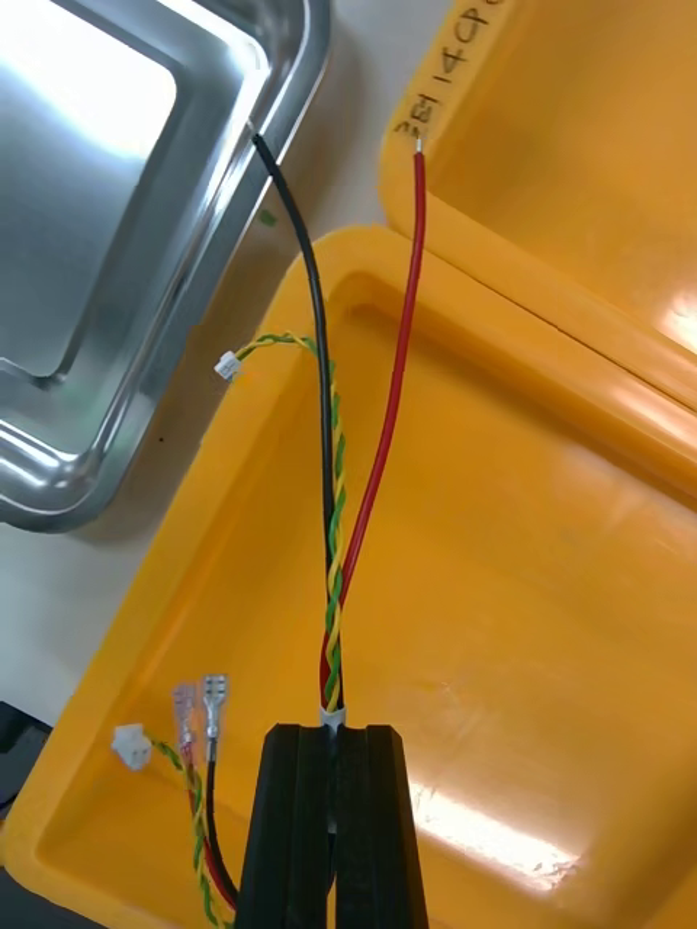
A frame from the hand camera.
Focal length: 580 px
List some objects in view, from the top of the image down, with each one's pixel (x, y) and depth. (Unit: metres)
1. yellow plastic tray: [561, 135]; 0.234 m
2. silver metal tray: [131, 176]; 0.246 m
3. yellow plastic tray: [520, 610]; 0.277 m

